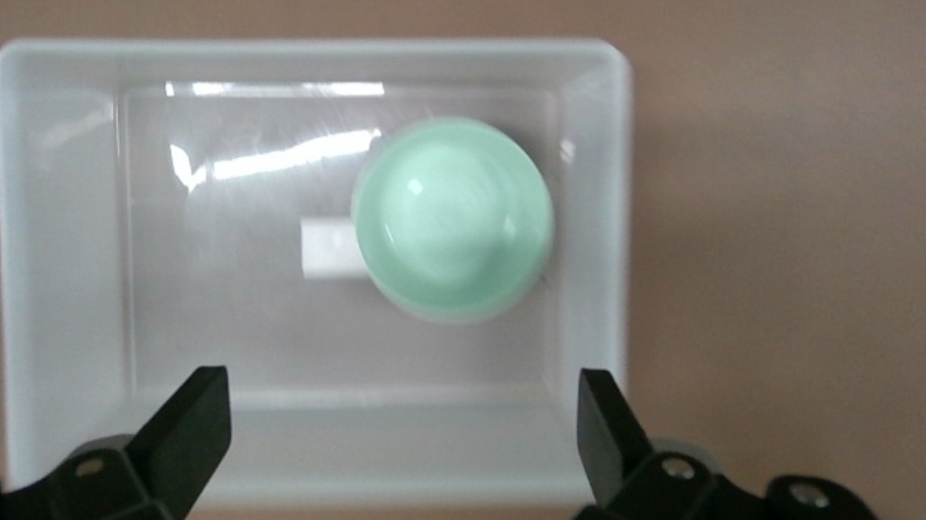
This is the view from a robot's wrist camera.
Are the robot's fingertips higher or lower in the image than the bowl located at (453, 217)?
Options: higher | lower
lower
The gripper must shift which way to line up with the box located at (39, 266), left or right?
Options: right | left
left
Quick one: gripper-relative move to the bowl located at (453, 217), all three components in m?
0.018 m to the right / 0.017 m up / 0.237 m forward
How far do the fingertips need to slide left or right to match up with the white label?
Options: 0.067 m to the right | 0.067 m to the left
0.067 m to the left
